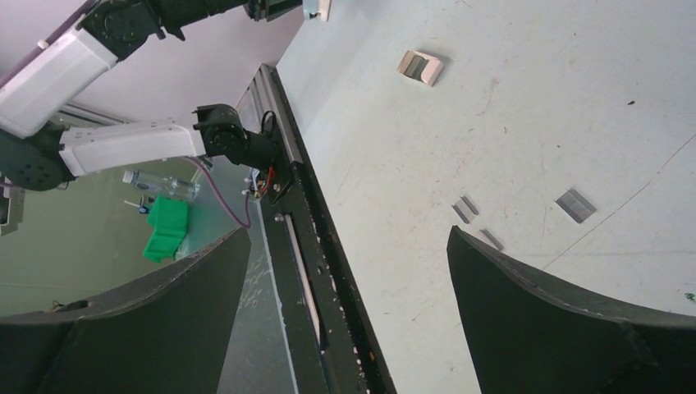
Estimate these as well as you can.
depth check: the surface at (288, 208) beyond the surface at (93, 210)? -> No
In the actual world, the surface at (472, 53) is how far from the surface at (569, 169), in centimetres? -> 17.6
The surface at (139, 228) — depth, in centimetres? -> 152.0
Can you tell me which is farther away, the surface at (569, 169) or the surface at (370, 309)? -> surface at (370, 309)
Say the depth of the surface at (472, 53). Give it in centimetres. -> 38.8
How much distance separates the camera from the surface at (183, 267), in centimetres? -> 10.0
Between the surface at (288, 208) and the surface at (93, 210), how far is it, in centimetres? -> 122.8
